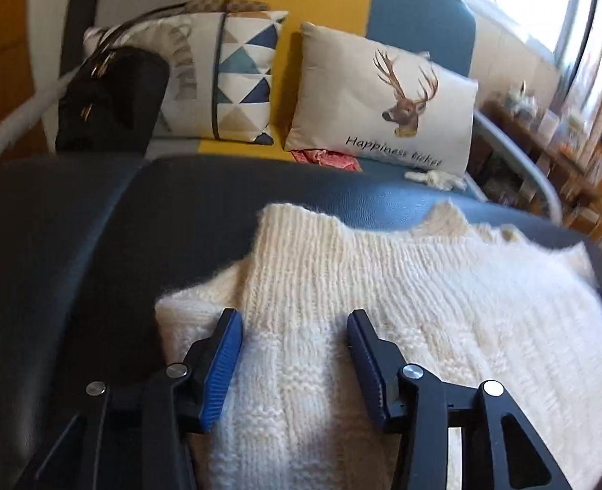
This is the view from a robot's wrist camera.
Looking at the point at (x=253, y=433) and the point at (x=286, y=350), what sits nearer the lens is the point at (x=253, y=433).
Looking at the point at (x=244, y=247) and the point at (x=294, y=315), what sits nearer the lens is the point at (x=294, y=315).
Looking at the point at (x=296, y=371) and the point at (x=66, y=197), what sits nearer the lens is the point at (x=296, y=371).
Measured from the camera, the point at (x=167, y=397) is 6 cm away.
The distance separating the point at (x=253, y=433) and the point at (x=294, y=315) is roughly 6 cm.
